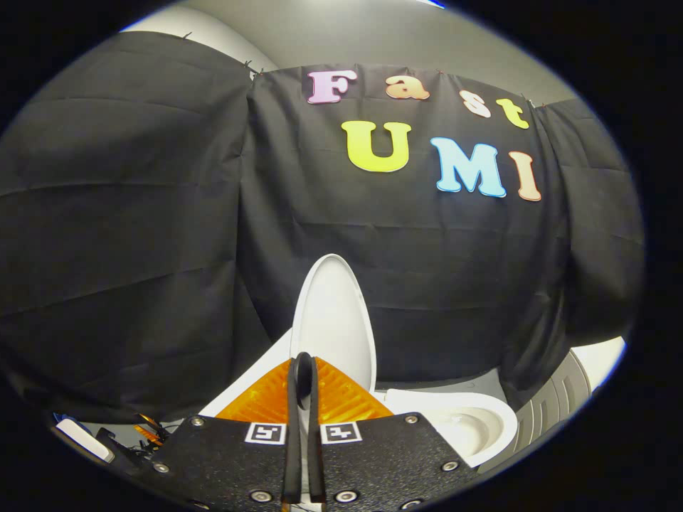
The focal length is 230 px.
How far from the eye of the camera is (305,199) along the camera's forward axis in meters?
1.052

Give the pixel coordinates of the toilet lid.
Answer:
(334,321)

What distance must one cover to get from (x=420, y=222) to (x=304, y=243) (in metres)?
0.547

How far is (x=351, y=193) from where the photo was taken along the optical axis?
3.383 feet

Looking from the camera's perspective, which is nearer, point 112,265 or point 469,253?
point 112,265

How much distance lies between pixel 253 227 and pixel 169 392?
37.02 inches

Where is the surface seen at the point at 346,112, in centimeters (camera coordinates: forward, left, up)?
(100.8, -5.7, 86.8)

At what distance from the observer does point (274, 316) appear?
1.149m

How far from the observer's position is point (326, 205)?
1049 mm

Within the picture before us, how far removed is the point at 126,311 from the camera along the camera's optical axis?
491 mm

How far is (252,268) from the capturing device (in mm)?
1098

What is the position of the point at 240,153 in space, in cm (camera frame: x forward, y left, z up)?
(101.5, 49.6, 62.0)

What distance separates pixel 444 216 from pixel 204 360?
127.3 centimetres

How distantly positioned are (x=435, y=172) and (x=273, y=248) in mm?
875

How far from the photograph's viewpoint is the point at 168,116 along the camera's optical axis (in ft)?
1.882

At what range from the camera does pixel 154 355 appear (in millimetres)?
550

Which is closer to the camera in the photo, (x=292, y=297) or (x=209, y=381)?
(x=209, y=381)

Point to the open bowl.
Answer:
[464,426]

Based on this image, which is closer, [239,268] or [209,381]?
[209,381]
